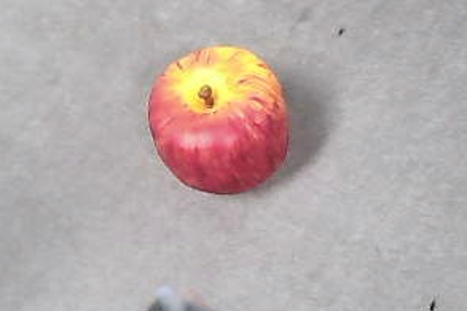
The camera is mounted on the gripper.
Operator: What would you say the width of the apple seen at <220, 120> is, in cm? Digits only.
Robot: 6.7
